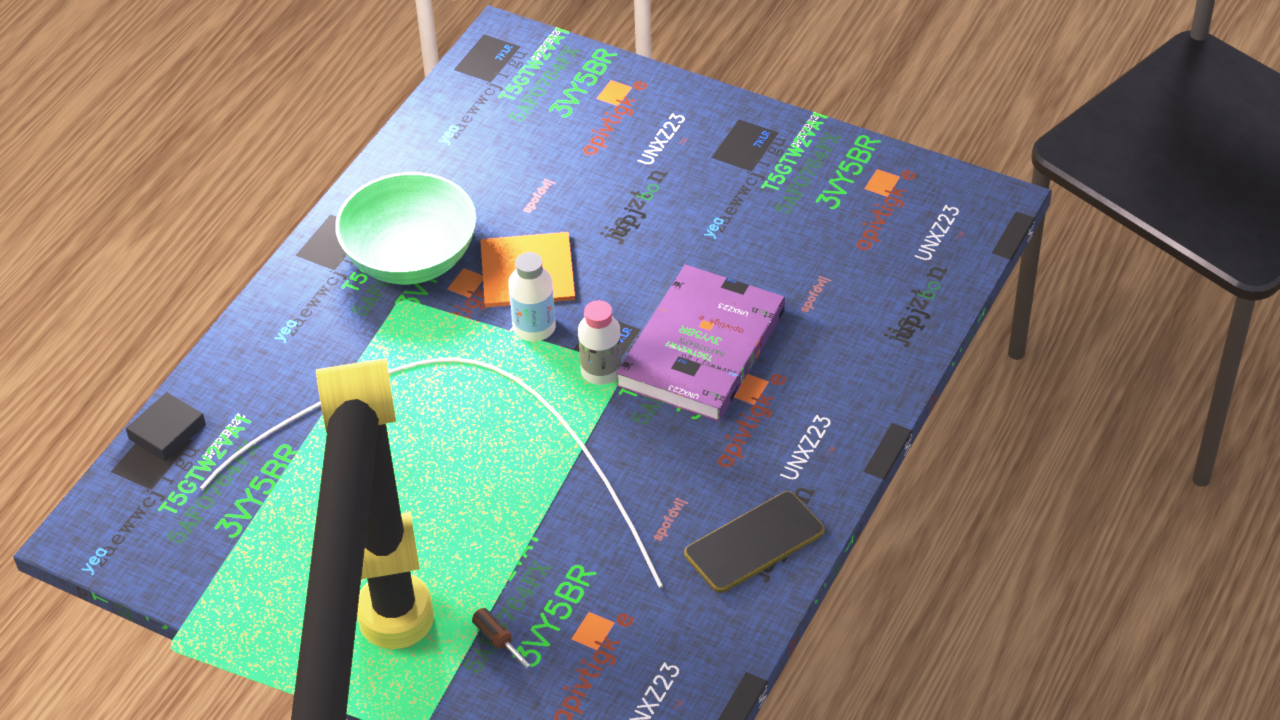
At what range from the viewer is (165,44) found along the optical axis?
4476 mm

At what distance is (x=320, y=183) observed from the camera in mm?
4212

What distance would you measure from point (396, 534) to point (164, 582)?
12.78 inches

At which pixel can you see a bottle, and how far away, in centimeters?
(532, 299), 261.5 centimeters

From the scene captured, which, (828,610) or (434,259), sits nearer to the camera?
(434,259)

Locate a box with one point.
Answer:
[165,426]

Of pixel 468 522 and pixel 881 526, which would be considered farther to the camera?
pixel 881 526

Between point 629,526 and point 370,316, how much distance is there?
1.420ft

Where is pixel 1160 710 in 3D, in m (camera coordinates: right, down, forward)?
(0.762, 0.513, 3.431)

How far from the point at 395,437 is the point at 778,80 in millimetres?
1959

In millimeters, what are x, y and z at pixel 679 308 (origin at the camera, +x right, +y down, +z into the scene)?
(45, -59, 2664)

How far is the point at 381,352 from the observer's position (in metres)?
2.66

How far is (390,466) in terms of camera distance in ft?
7.17

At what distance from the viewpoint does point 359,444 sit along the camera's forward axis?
6.718 ft

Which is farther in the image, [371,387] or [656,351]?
[656,351]

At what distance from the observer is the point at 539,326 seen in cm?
265.0

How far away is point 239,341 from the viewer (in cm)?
268.0

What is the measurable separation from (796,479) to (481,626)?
385mm

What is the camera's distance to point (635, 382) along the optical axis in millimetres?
2602
